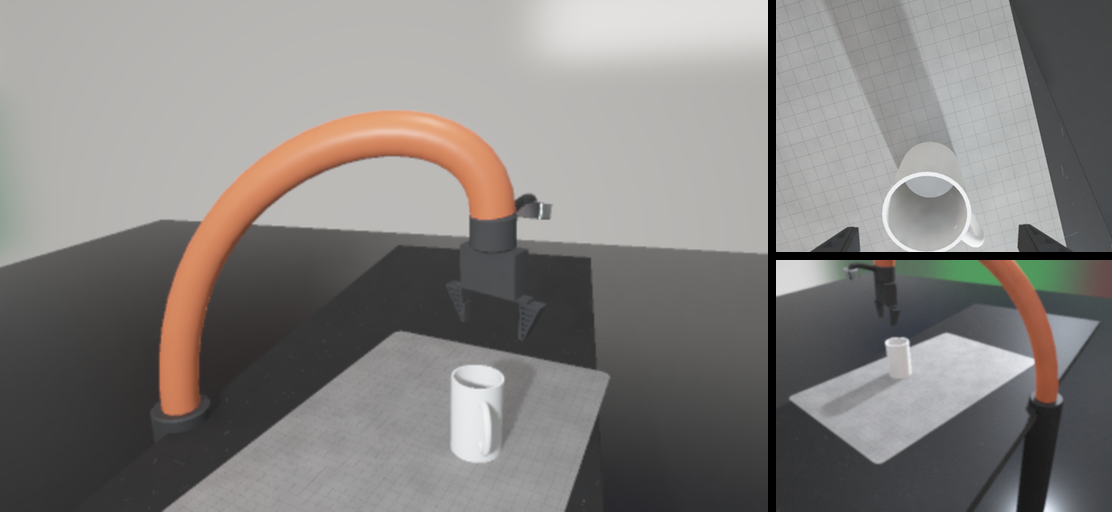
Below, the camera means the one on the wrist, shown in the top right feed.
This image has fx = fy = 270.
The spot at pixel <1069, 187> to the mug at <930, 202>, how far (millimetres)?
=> 173 mm
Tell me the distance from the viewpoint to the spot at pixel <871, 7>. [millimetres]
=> 296 mm
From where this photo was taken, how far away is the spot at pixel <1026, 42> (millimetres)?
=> 307 mm
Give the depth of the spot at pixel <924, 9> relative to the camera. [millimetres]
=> 298 mm
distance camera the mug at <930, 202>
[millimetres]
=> 313 mm
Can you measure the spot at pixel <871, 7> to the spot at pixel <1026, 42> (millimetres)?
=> 176 mm
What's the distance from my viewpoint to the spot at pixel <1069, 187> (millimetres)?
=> 335 mm
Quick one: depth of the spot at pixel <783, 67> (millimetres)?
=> 303 mm
